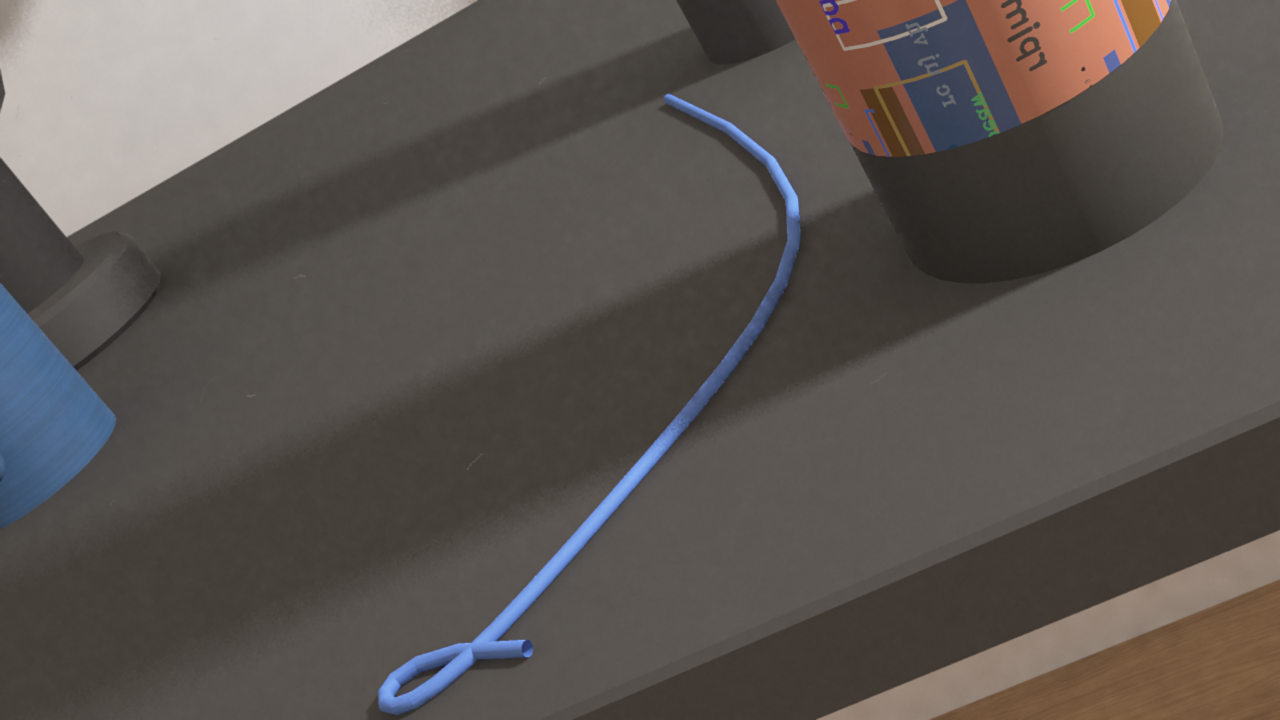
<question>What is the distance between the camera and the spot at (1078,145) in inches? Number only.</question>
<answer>13</answer>
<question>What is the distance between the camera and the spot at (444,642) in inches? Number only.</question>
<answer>14</answer>
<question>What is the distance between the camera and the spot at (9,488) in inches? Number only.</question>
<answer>24</answer>
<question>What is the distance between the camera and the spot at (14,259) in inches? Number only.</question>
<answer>30</answer>
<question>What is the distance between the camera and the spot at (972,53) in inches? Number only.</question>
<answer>13</answer>
